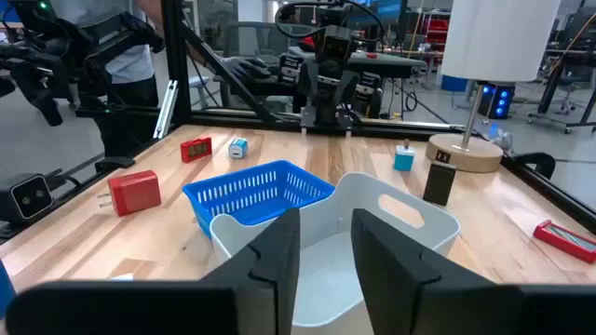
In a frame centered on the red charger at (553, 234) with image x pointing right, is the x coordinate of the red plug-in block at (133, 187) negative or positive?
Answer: negative
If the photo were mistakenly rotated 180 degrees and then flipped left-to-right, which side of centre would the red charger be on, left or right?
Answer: right
